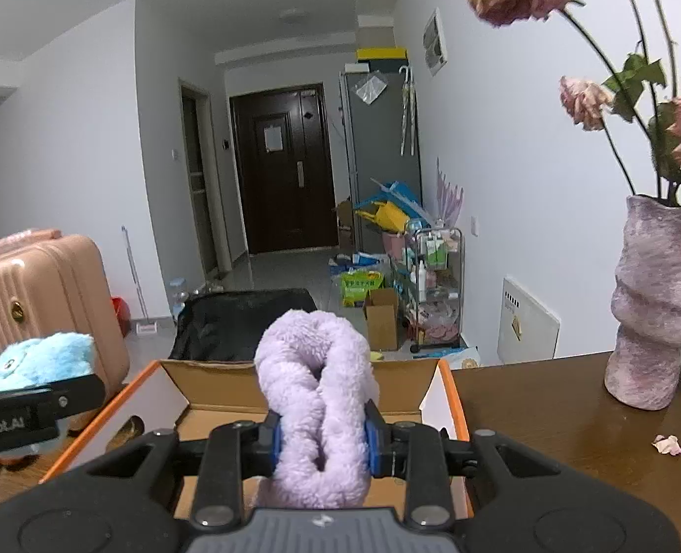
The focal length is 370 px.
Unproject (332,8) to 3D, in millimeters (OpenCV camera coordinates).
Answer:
(-40, -2737, 2985)

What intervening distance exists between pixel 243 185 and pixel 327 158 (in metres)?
1.134

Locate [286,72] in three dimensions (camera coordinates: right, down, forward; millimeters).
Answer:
(-636, -2581, 4063)

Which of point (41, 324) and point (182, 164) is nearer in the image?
point (41, 324)

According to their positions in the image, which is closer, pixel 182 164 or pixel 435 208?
pixel 435 208

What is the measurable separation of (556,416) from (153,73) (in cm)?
318.5

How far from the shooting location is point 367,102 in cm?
261.2

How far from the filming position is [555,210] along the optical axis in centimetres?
91.4

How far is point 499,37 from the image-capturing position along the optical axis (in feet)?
3.334

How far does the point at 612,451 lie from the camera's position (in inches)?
10.46

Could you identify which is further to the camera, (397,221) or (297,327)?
(397,221)

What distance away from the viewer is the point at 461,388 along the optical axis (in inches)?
16.29

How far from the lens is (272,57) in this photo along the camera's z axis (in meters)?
3.896

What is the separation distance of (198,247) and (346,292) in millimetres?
1642

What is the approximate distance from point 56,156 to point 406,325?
297.4cm

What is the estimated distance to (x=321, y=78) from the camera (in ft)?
13.491

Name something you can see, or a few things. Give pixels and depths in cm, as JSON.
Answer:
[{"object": "twisted lilac fleece cloth", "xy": [316, 385], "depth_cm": 12.3}, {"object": "brown wooden table", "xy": [560, 424], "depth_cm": 32.1}, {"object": "open orange-edged cardboard box", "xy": [444, 400], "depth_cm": 30.6}]

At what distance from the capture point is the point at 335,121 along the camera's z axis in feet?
14.147
